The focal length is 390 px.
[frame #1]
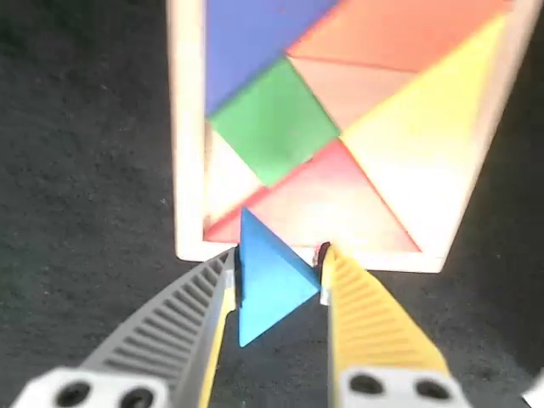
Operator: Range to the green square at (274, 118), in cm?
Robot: The z-distance from the camera to the green square at (274, 118) is 14.5 cm.
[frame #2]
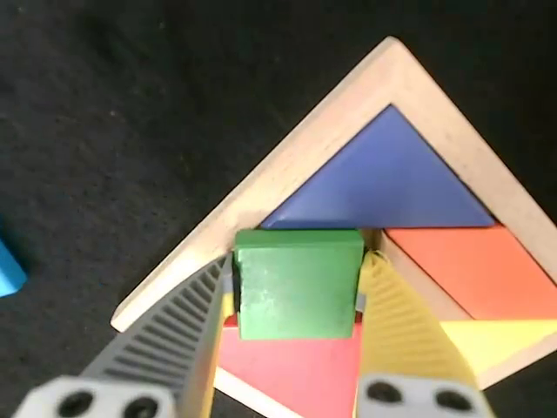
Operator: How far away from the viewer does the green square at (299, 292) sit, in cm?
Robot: The green square at (299, 292) lies at roughly 11.3 cm from the camera.
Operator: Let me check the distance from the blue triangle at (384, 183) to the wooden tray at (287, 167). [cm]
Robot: Taking depth into account, the blue triangle at (384, 183) and the wooden tray at (287, 167) are 2.6 cm apart.
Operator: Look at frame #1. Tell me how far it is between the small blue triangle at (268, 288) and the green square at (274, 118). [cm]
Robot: The distance separating the small blue triangle at (268, 288) and the green square at (274, 118) is roughly 6.3 cm.
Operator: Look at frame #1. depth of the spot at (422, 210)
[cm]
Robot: The z-distance from the camera to the spot at (422, 210) is 16.9 cm.
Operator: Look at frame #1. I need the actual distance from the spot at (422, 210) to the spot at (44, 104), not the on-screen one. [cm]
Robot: A straight line from the spot at (422, 210) to the spot at (44, 104) would be 15.6 cm long.
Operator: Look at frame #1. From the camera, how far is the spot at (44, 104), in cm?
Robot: The distance between the camera and the spot at (44, 104) comes out to 14.0 cm.
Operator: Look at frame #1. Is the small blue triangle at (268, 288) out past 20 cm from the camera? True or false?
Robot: false
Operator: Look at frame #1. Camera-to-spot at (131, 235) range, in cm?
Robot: The estimated depth of the spot at (131, 235) from the camera is 16.9 cm.
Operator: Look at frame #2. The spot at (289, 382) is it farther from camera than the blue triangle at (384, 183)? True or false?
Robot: true
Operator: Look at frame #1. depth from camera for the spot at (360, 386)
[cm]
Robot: Relative to the camera, the spot at (360, 386) sits at a depth of 7.6 cm.
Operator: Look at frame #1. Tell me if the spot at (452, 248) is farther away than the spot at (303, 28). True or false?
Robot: true
